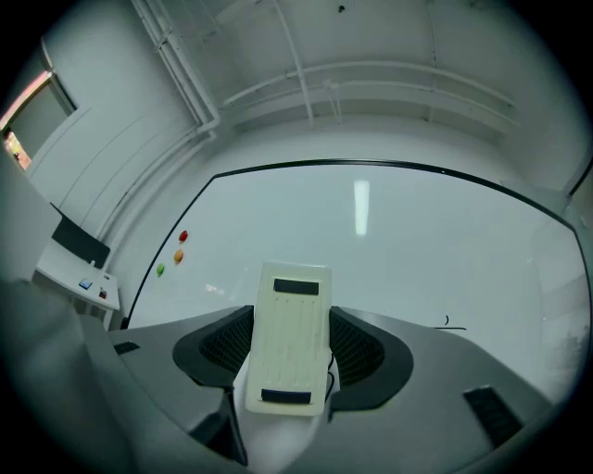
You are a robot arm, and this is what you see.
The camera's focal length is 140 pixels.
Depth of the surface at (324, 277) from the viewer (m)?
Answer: around 0.10 meters
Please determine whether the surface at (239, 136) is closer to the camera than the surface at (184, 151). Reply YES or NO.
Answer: NO
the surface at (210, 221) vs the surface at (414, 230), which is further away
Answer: the surface at (210, 221)
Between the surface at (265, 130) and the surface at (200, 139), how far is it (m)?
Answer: around 0.89 meters
